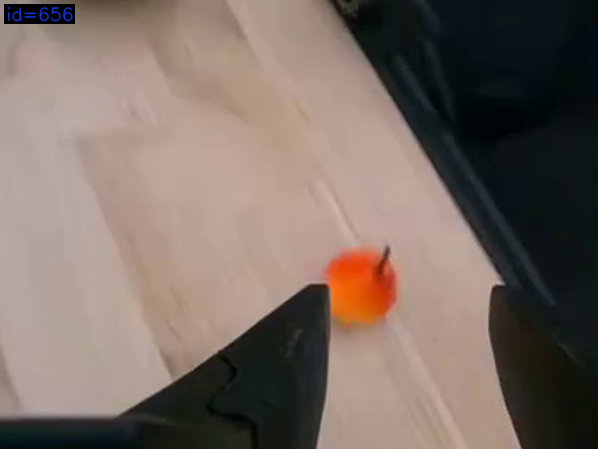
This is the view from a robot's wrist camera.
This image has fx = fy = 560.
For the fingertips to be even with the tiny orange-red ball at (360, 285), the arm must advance 10.0cm.
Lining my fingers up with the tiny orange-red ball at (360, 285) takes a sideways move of 1.1cm to the left.
